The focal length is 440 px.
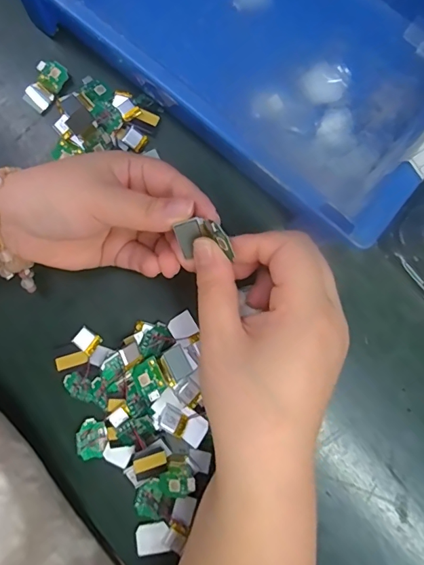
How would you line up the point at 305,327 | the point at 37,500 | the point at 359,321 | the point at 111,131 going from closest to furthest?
1. the point at 305,327
2. the point at 37,500
3. the point at 111,131
4. the point at 359,321

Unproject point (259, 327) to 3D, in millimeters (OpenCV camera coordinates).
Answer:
(21, 19, 218)

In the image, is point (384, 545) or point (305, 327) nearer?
point (305, 327)

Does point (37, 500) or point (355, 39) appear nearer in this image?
point (37, 500)

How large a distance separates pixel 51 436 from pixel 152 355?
90 millimetres

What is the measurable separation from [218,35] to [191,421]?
0.917 ft

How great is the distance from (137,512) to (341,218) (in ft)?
0.771

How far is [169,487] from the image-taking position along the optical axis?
0.316 meters

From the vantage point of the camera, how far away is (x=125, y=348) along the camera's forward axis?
0.298 meters

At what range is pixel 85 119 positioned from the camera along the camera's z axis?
28.8cm

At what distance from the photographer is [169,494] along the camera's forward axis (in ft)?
1.043

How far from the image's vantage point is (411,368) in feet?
1.099

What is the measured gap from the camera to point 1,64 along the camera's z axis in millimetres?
301

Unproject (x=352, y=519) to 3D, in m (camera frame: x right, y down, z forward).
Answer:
(0.091, 0.153, 0.337)

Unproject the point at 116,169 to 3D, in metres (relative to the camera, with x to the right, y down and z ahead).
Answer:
(-0.058, -0.070, 0.252)

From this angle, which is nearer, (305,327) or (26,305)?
(305,327)

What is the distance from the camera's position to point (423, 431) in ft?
1.116

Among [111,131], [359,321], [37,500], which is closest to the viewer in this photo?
[37,500]

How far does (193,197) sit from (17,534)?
0.615 ft

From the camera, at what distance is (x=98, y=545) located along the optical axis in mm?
300

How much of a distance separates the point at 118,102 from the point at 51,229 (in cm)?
12.7

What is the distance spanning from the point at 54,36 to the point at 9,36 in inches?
1.39

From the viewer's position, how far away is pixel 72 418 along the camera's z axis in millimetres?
315
